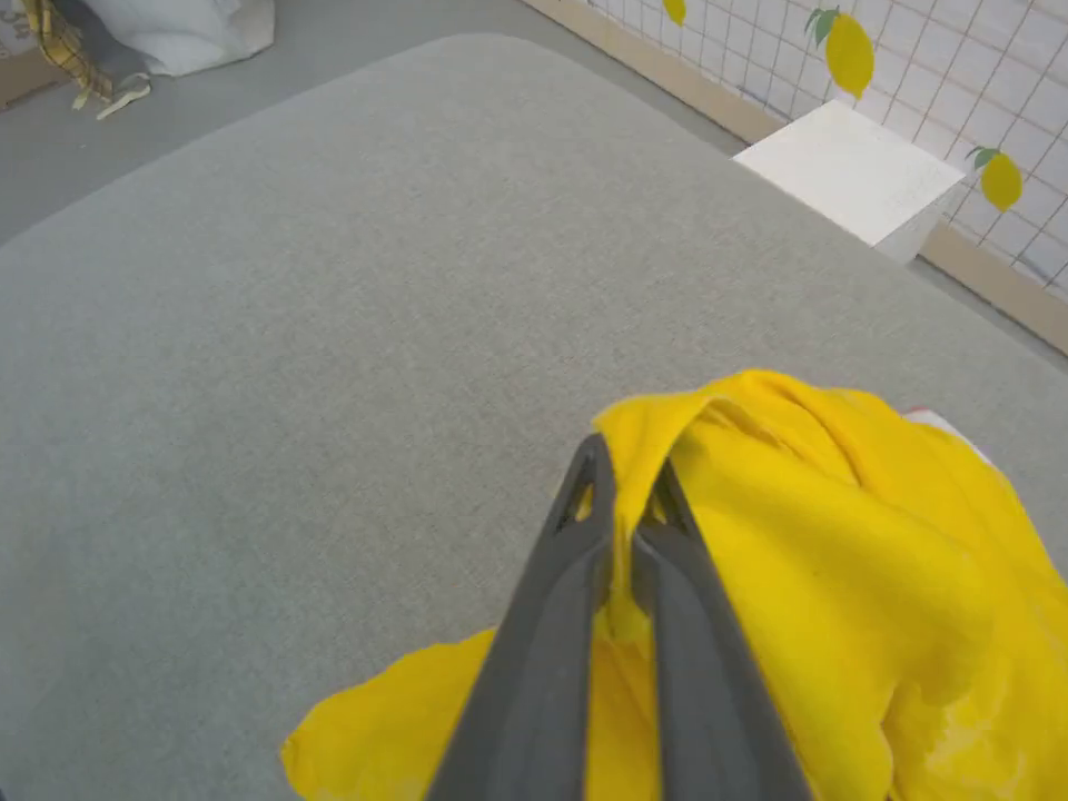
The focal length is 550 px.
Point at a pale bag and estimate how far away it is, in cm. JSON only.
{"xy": [177, 28], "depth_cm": 103.0}
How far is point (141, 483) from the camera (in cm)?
25.5
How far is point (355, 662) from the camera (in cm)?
21.0
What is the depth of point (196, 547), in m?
0.24
